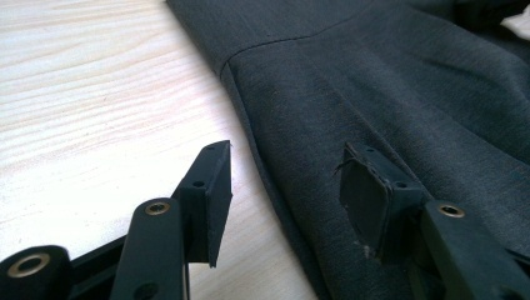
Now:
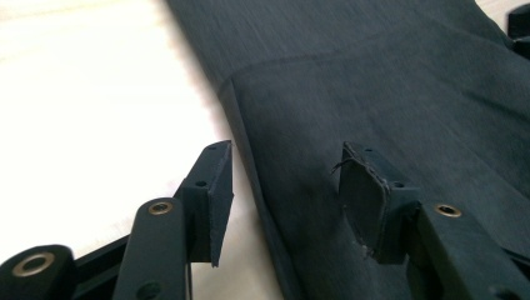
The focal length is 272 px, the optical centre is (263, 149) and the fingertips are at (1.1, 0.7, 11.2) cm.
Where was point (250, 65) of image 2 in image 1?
[242, 50]
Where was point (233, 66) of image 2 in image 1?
[227, 52]
